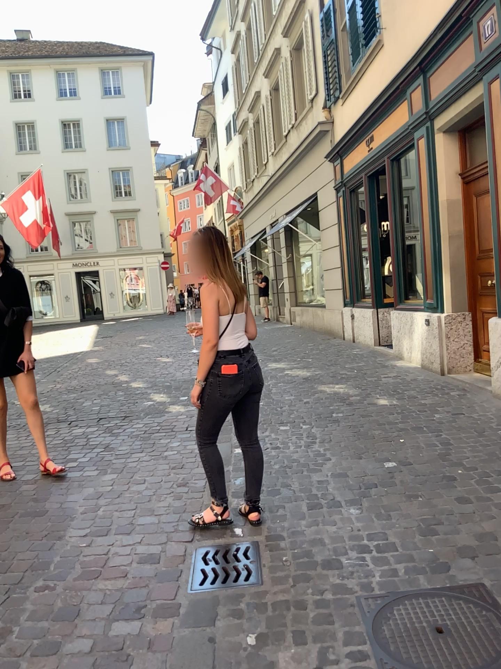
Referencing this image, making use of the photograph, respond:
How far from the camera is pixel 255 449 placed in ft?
9.66

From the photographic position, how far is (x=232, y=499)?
3227 millimetres

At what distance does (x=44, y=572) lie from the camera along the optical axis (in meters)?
2.56

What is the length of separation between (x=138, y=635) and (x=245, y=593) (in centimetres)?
46

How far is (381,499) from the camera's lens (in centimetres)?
308

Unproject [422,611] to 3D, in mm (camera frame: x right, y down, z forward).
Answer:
(637, 1037, 2070)

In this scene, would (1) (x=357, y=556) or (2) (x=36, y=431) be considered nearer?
(1) (x=357, y=556)

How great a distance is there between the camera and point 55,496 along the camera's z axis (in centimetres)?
349

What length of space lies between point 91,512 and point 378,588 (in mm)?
1730

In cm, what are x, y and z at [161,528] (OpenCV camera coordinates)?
(-48, 103, 294)

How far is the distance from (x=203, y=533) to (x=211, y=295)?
3.99 feet

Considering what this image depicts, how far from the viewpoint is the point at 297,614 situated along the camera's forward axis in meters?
2.12

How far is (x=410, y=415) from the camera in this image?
4.67 m

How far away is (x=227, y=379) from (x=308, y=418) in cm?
227

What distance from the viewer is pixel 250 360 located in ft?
9.45

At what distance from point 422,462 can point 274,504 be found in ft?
3.51

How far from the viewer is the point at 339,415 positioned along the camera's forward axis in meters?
4.89

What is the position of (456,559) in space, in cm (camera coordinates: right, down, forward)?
(88, 98, 240)

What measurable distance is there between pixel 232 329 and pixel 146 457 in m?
1.77
